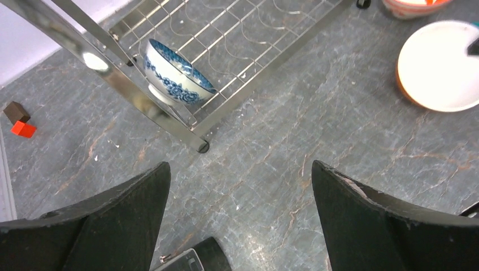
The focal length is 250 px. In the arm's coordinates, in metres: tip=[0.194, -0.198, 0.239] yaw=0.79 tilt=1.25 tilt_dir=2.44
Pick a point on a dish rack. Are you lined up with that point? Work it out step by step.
Dish rack: pixel (236, 36)
Going straight down, the gripper lands at: (276, 201)
Gap right in the image ≈ -0.059 m
Gap up in the image ≈ 0.309 m
Image right, in the arm's axes = (cos(yaw), sin(yaw)) = (cos(0.79), sin(0.79)) = (0.704, 0.710)
Image up, in the arm's axes = (-sin(yaw), cos(yaw)) = (-0.710, 0.704)
Move = gap right × image right + gap up × image up = -0.059 × (0.704, 0.710) + 0.309 × (-0.710, 0.704) = (-0.261, 0.176) m
New position = tip + move = (0.194, -0.198) + (-0.261, 0.176) = (-0.067, -0.022) m
Distance to move = √((-0.261)² + 0.176²) = 0.315 m
Lined up (within 0.02 m)? 0.315 ≥ 0.02, so no
